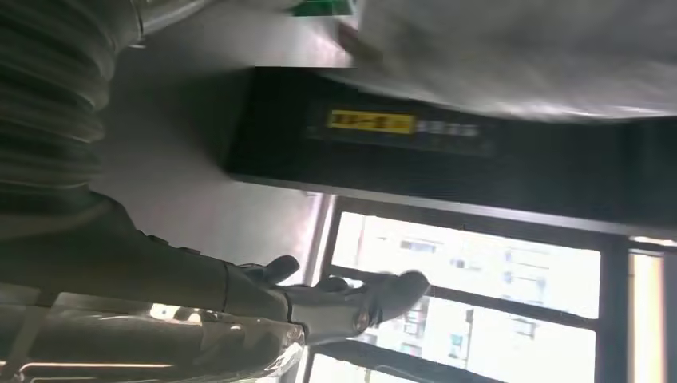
Camera distance of point (x=413, y=112)?
a) 407 mm
b) 750 mm
-> a) 407 mm
Along the viewing direction, how far away is point (x=338, y=149)?
a) 201 mm
b) 411 mm
c) 288 mm
d) 587 mm
-> b) 411 mm
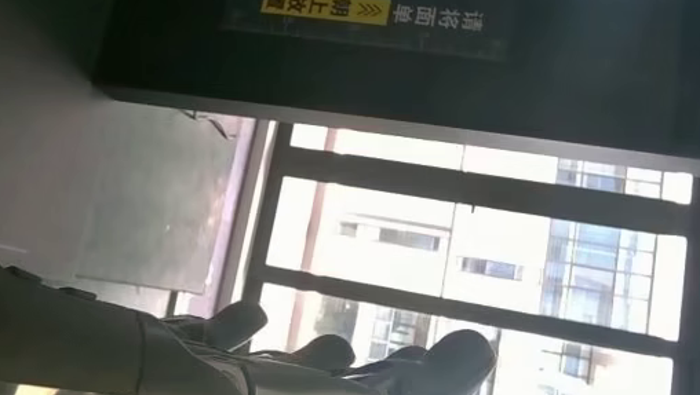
Camera distance of point (x=335, y=7)?
a) 215 mm
b) 436 mm
-> b) 436 mm
Along the viewing direction, how far away is point (x=443, y=8)?
a) 136 mm
b) 424 mm
c) 240 mm
-> b) 424 mm
